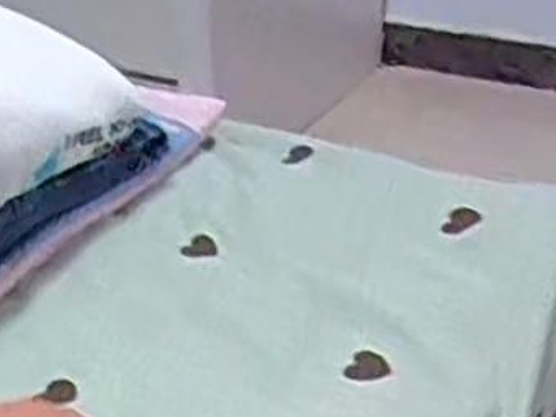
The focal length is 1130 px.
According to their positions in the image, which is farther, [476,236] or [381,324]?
[476,236]

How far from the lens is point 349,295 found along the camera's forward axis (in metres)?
0.619

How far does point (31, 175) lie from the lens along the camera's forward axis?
62.1cm

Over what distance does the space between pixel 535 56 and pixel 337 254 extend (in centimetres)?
152.8

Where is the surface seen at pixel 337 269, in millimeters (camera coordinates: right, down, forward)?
(33, 34, 638)

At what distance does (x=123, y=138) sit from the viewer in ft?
2.229

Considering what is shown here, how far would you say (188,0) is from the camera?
1776 millimetres

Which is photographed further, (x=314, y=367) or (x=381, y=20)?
(x=381, y=20)

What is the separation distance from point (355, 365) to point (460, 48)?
65.02 inches

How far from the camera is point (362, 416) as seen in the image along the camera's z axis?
0.547 metres

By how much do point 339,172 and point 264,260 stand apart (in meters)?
0.109

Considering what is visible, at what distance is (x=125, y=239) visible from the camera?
67.7 cm

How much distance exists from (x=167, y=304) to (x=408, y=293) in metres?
0.131

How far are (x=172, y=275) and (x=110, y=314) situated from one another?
0.174 feet

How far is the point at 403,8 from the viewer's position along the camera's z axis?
2.122m

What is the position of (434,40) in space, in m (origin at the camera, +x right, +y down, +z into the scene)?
(0.285, -0.309, 2.164)

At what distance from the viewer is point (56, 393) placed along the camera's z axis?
57.1cm

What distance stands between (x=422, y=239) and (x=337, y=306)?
7.9cm

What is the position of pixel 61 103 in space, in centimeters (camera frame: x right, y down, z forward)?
(-12.4, -6.0, 64.6)

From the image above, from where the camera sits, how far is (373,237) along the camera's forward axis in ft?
2.161

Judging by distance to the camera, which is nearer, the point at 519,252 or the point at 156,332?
the point at 156,332

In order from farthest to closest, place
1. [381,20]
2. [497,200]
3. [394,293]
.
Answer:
[381,20] → [497,200] → [394,293]

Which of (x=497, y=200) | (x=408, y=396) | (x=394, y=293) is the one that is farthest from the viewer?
(x=497, y=200)
